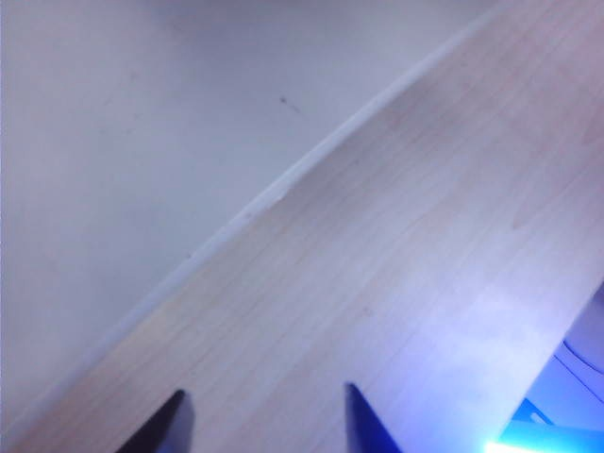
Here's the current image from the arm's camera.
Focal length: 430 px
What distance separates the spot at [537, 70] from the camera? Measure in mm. Somewhere near 265 mm.
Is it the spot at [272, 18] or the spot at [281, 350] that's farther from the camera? Farther: the spot at [281, 350]
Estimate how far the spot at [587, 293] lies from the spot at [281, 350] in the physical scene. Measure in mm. Approximately 170 mm.
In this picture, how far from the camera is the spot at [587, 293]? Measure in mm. I'd estimate 236 mm.
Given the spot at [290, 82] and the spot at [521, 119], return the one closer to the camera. Going with the spot at [290, 82].
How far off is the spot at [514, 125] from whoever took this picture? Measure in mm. 253 mm or so.
